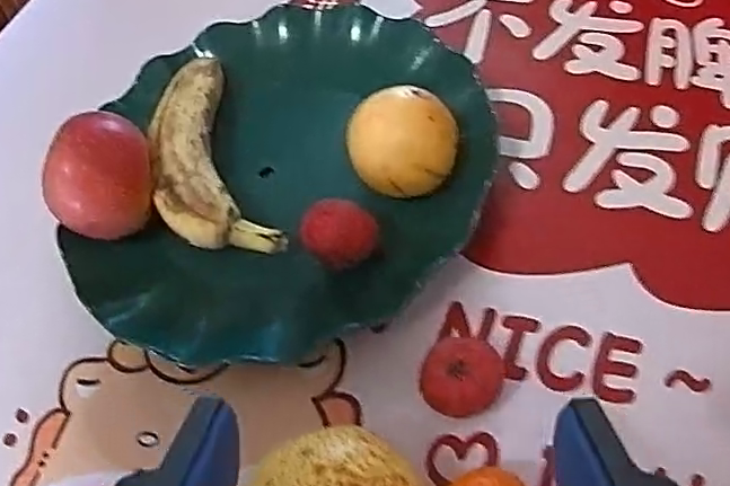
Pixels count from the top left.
How far should the jaws open to grab the lumpy yellow fruit at (402, 131)?
[A] 2.1 inches [B] 1.0 inches
[A] 2.1 inches
I want to know how far the lumpy yellow fruit at (402, 131) is from the camera.
[A] 12.5 inches [B] 7.3 inches
[A] 12.5 inches
If you stretched a string from the lumpy yellow fruit at (402, 131) straight to the small bright red apple at (95, 171), how long would it be?
[A] 1.5 inches [B] 2.9 inches [C] 5.9 inches
[C] 5.9 inches
